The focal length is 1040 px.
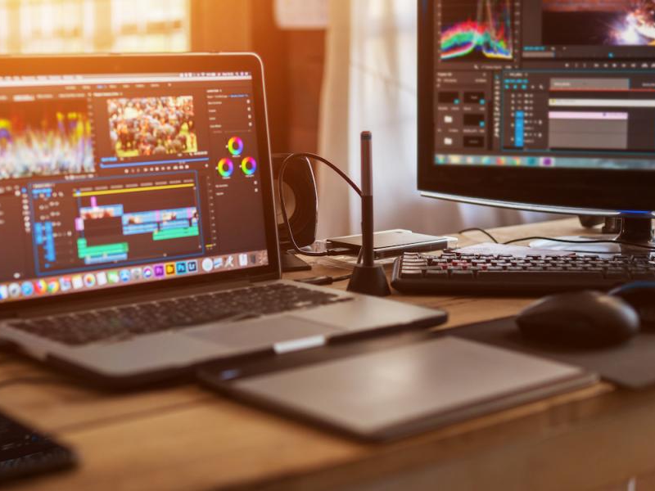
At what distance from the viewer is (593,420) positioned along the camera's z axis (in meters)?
0.77

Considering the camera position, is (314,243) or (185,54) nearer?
(185,54)

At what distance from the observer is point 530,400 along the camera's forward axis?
28.9 inches

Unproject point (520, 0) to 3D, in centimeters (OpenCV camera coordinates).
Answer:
(24, -30, 129)

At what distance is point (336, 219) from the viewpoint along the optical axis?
229 cm

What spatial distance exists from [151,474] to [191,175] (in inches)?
19.3

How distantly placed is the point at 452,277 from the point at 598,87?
0.34 metres

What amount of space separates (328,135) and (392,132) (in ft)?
0.47

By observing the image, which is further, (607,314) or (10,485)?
(607,314)

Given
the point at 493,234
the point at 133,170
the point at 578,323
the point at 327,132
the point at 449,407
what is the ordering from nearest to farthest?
1. the point at 449,407
2. the point at 578,323
3. the point at 133,170
4. the point at 493,234
5. the point at 327,132

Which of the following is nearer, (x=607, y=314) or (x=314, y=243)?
(x=607, y=314)

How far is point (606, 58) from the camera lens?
127cm

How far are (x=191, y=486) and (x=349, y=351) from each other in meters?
0.28

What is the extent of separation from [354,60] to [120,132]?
136 cm

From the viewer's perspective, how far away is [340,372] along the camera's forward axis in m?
0.76

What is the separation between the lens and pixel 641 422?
811 millimetres

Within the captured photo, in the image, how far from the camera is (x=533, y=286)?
42.7 inches

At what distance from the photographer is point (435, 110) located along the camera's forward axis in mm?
1342

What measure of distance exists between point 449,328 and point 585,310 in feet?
0.45

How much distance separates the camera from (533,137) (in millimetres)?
1314

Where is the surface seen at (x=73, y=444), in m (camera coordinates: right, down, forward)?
(-0.16, 0.12, 0.64)

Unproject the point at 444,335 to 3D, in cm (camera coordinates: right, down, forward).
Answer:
(10, 8, 90)

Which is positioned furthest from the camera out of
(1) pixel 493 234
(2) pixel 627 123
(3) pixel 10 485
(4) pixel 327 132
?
(4) pixel 327 132
